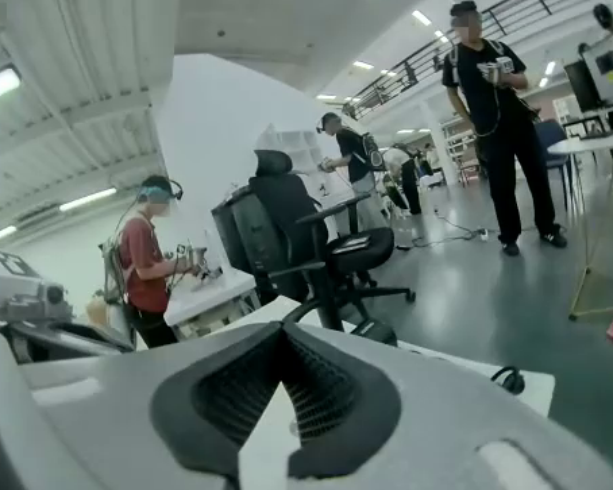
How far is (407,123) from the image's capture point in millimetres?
4308

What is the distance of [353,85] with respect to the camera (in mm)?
4581

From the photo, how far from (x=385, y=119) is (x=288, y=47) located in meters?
3.05

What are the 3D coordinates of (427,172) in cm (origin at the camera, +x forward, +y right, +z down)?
(278.8, 186.3, -106.6)

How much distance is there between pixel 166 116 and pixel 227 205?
45.16 inches

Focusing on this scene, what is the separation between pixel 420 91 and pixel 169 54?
504.3cm

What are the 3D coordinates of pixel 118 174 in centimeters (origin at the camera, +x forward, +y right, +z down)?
(256.8, -328.9, -117.9)

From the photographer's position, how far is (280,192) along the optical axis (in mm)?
1212

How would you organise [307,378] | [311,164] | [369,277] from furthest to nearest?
[311,164]
[369,277]
[307,378]

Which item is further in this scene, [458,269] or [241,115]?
[241,115]

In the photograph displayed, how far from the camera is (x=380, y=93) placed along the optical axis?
4.39m

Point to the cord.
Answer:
(508, 381)

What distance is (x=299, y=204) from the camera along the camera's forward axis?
1.27 m

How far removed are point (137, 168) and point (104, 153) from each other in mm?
627

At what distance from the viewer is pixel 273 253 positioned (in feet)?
4.66

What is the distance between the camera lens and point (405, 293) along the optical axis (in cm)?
119.1

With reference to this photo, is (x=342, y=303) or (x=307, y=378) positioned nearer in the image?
(x=307, y=378)

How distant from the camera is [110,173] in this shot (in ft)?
8.15
